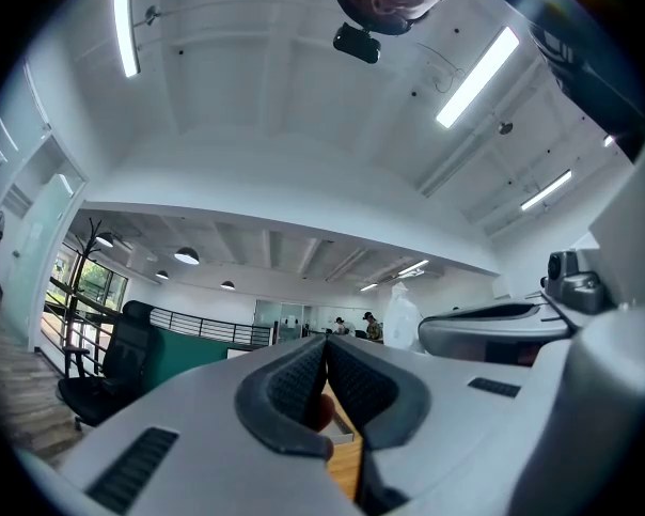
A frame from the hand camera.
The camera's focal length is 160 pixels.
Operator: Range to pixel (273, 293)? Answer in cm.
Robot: It's roughly 645.1cm from the lens.
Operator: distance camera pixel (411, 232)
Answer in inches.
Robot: About 84.7in.
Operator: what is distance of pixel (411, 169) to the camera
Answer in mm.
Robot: The depth is 2463mm.
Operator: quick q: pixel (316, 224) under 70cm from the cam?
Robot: no
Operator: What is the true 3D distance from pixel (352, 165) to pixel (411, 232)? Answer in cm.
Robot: roughly 138.7cm
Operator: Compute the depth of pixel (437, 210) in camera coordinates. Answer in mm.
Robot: About 2638mm from the camera.
